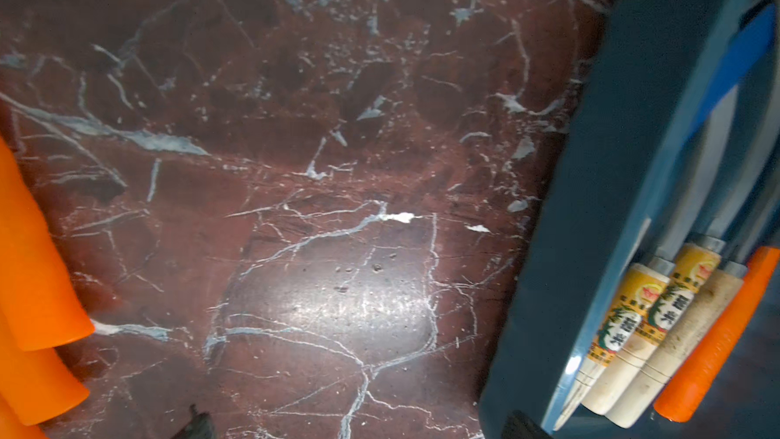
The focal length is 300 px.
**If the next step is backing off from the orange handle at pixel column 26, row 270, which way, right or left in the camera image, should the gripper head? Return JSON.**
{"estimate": "right"}

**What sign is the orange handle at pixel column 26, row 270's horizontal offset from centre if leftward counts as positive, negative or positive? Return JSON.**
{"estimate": "positive"}

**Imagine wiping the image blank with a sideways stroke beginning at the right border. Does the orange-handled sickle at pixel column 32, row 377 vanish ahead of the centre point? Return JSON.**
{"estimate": "no"}

